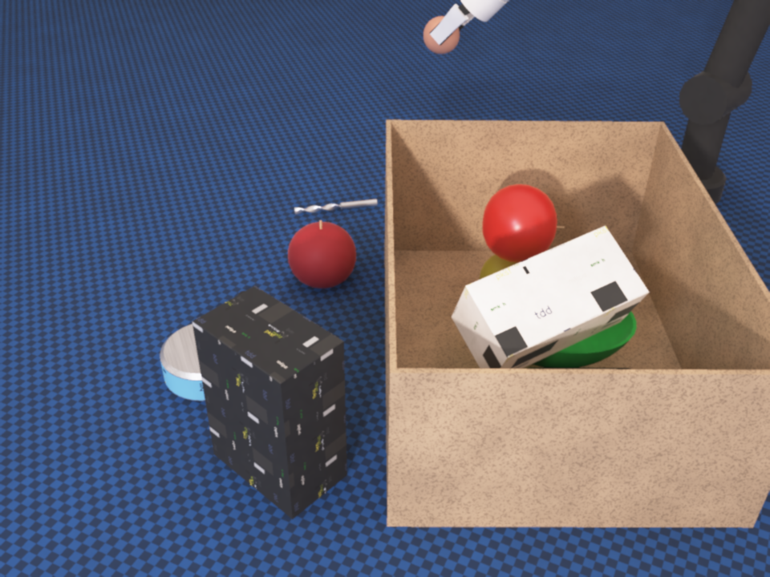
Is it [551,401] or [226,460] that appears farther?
[226,460]

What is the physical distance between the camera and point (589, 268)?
0.660 metres

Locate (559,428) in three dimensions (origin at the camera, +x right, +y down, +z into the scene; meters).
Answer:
(0.128, 0.103, 0.611)

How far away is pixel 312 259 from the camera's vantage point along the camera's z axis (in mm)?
892

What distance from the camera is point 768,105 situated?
4.404 ft

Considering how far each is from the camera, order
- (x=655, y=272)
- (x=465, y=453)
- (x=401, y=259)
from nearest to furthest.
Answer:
1. (x=465, y=453)
2. (x=655, y=272)
3. (x=401, y=259)

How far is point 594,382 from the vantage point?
58.4 cm

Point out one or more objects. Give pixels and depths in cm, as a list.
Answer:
- box (548, 302): 64.4 cm

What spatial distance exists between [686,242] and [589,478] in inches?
11.57

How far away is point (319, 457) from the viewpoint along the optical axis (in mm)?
674

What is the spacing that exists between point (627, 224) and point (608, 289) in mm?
345

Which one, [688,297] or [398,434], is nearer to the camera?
[398,434]

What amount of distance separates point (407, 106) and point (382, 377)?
24.87 inches

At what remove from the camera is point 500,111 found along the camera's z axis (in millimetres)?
1312

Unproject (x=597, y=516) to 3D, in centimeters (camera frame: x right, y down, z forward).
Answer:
(17.2, 18.4, 67.3)

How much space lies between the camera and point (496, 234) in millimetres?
815

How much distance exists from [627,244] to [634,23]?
0.830 metres

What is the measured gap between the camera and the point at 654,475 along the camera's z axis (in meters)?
0.643
